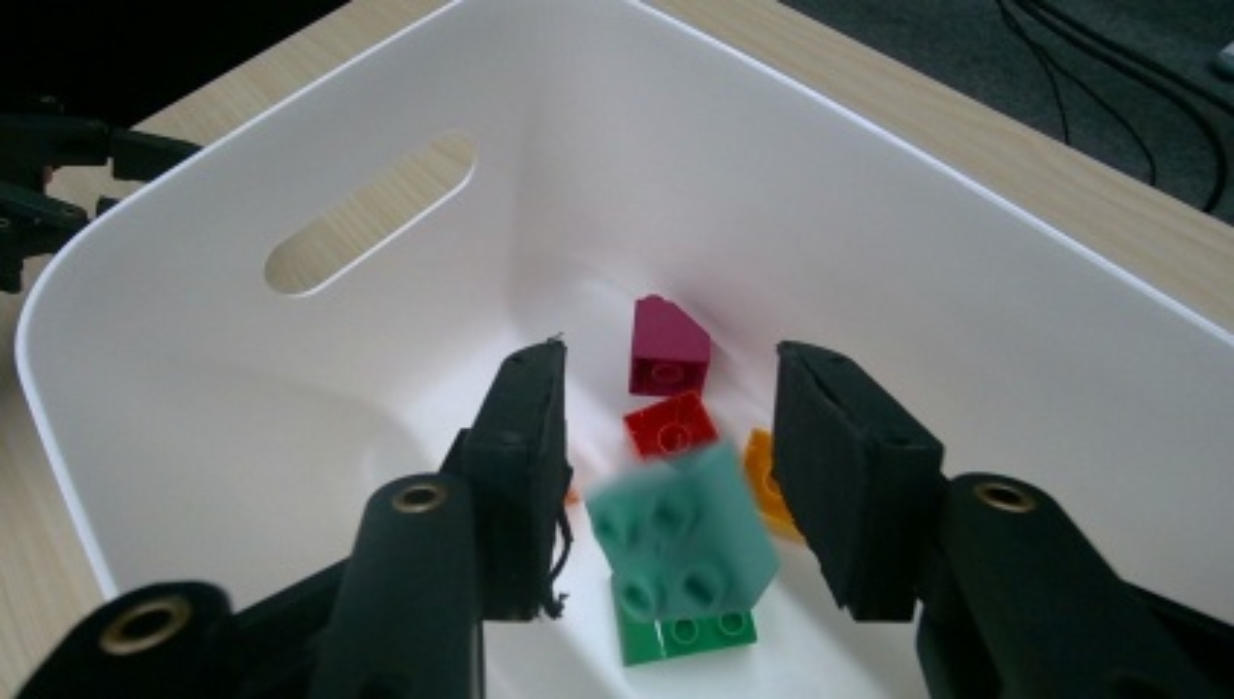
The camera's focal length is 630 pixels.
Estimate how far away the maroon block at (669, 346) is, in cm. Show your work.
True size: about 3.1 cm
Opposite edges: (631, 344), (710, 350)
Size in pixels = sqrt((710 - 631)^2 + (350 - 344)^2) = 79 px
Depth = focal length * true size / size in pixels = 630 * 3.1 / 79 = 24.7 cm
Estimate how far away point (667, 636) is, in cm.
22.1
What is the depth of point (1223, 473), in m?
0.133
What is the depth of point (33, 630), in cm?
25.9
